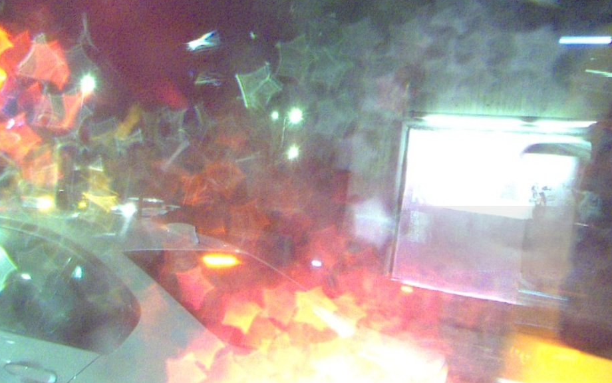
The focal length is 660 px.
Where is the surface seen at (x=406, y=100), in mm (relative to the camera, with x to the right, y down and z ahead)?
(1624, -1449, 11427)

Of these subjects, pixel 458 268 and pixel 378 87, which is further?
pixel 378 87

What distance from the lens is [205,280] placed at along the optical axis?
2809 mm

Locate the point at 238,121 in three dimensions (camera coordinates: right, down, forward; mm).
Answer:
(-3994, -3876, 37780)

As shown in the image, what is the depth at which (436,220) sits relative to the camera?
10967 millimetres

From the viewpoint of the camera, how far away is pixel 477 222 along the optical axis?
1073 centimetres

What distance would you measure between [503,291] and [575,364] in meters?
6.72

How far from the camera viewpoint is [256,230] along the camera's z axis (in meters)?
15.2

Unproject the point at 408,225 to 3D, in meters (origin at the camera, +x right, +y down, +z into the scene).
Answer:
(1.63, 0.54, 11.12)

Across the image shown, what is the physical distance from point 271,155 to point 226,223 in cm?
2285

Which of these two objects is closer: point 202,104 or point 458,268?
point 458,268

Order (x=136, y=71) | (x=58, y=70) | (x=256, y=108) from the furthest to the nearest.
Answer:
(x=58, y=70), (x=256, y=108), (x=136, y=71)

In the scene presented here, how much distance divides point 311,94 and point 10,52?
34.4 meters

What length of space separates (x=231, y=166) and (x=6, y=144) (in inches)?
2259

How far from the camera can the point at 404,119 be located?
11.4m

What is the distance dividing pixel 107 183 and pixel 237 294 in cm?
6984

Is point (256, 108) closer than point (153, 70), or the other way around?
point (153, 70)

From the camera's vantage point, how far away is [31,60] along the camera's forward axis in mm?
60469

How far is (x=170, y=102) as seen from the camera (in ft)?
99.6

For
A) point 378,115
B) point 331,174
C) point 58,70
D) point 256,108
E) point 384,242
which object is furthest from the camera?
point 58,70

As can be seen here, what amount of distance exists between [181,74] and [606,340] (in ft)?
88.1

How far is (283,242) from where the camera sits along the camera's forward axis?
39.6ft

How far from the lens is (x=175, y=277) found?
2.62m
